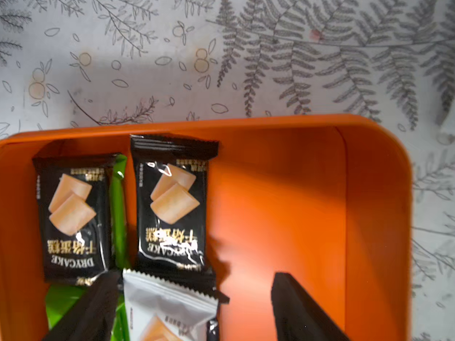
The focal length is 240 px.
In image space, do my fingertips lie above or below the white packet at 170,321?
In the photo, the fingertips are above the white packet at 170,321.
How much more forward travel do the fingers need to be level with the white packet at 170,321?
About 1.4 centimetres.
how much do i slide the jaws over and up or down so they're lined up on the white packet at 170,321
Needs 1.3 centimetres to the left and 4.7 centimetres down to point at the white packet at 170,321.
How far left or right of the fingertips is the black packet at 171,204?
Close to 1.4 centimetres to the left.
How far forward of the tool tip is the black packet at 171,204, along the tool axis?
About 5.0 centimetres along the axis.
